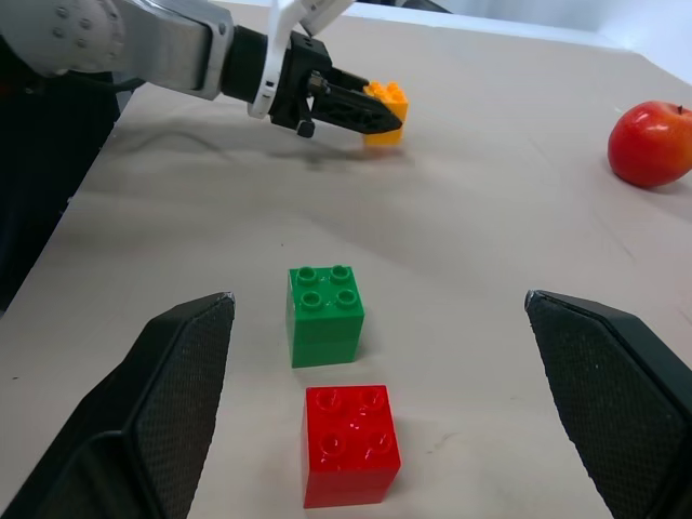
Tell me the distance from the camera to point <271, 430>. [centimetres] 18.3 cm.
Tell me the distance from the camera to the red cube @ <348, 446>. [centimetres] 15.0 cm.
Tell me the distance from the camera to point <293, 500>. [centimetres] 16.5 cm.
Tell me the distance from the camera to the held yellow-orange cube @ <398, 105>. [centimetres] 33.9 cm.
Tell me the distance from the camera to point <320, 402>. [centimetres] 15.7 cm.
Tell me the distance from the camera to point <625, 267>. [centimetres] 29.3 cm.
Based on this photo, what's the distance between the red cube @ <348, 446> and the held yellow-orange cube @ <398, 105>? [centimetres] The distance is about 27.1 cm.
